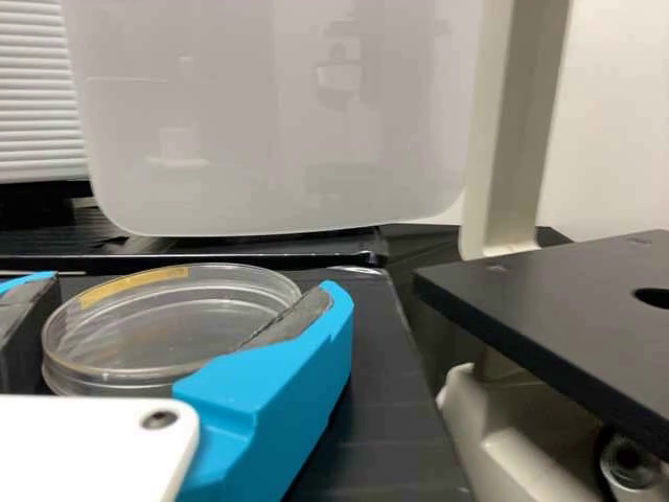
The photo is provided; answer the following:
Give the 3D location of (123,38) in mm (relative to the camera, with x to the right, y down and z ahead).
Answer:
(-124, -124, 270)

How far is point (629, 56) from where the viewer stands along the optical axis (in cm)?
60.5

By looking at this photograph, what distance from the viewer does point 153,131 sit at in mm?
294

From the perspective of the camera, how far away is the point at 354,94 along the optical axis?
0.325m

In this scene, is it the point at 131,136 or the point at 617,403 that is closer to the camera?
the point at 617,403

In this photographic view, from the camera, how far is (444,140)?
1.170 ft

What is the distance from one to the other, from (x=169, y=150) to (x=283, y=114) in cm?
8.0

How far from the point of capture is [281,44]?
0.983 ft

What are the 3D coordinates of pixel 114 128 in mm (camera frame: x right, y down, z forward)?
(-138, -76, 288)

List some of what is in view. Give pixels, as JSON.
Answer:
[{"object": "clear round plastic petri dish", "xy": [167, 323]}]

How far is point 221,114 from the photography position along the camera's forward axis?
302mm

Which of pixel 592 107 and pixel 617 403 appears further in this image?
pixel 592 107

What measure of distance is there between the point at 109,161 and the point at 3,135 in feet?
0.387

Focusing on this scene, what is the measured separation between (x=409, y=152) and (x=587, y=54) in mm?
466

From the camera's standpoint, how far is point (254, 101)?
30.7cm

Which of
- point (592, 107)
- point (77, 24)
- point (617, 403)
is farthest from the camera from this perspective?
point (592, 107)

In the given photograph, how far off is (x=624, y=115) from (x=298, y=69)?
1.719 ft

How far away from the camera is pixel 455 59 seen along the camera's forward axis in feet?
1.112
